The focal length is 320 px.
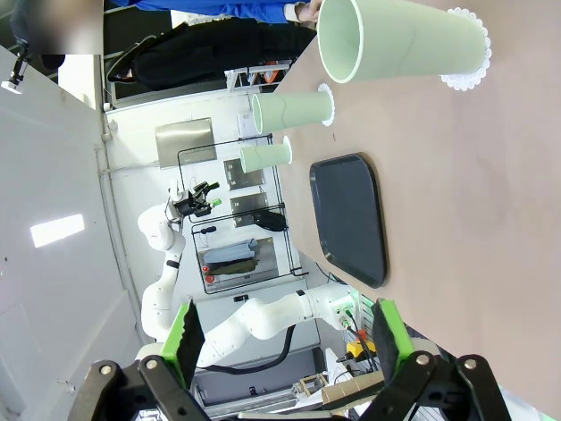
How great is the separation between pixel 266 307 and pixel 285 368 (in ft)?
14.976

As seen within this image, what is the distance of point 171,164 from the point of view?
167.32 inches

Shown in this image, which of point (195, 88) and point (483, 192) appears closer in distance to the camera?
point (483, 192)

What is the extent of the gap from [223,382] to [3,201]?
4.357m

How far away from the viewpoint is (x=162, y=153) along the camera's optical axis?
4229 millimetres

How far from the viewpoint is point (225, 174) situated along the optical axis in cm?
437.2

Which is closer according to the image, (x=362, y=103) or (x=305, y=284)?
(x=362, y=103)

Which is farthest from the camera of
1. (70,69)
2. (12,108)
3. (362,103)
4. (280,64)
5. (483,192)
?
(70,69)

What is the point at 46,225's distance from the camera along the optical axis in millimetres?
2343

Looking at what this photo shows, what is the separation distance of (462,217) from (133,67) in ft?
8.210

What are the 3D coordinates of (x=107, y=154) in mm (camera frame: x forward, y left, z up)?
(4116, 2451, 810)

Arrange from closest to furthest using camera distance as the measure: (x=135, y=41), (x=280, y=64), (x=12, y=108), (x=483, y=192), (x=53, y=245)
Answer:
(x=483, y=192), (x=12, y=108), (x=53, y=245), (x=280, y=64), (x=135, y=41)

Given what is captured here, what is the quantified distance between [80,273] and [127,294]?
1.188 m

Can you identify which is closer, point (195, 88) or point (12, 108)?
point (12, 108)

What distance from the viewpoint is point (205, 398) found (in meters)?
4.746

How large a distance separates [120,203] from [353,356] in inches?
159.46

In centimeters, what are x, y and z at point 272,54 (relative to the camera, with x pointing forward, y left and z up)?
(243.9, 7.0, 126.7)

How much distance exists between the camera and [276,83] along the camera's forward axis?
11.740 feet

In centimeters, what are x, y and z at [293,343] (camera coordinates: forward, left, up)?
(459.5, -19.3, -199.9)

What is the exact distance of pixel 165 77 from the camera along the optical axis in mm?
2267

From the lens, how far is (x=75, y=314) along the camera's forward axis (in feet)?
8.146

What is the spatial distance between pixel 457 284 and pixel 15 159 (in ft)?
9.480

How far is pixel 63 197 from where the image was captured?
2.744 metres
